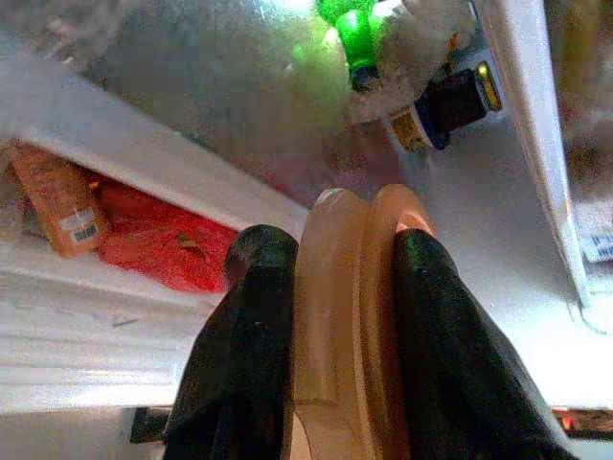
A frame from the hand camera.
Q: Is it more than 0.2 metres from the camera to point (398, 100)?
A: Yes.
Q: Which is the closer of the two, point (358, 49) or point (309, 263)?
A: point (309, 263)
Q: Range to point (195, 189) in metres? Just the number.
A: 0.203
Q: What's the distance from my viewpoint to point (295, 343) in metres? Just the number.
A: 0.070
Q: Work out how much farther point (472, 118) lies from the camera than point (287, 306) does. Report lengths in metres. Just the number.
A: 0.432
